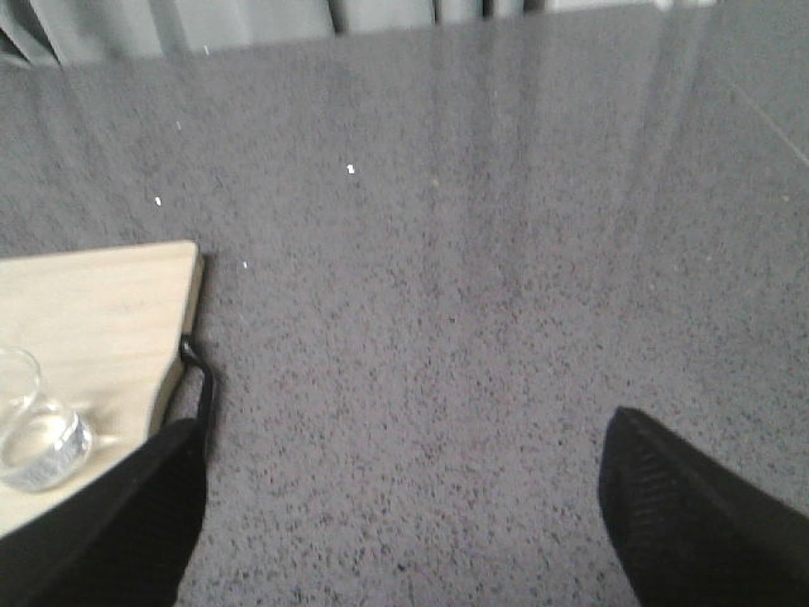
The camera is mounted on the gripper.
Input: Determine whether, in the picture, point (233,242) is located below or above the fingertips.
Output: Above
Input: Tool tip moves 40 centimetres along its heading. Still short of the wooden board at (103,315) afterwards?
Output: Nope
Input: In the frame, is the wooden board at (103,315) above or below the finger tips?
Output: Above
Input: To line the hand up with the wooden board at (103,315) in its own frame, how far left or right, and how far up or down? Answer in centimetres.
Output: Left: 18.7 centimetres, down: 8.0 centimetres
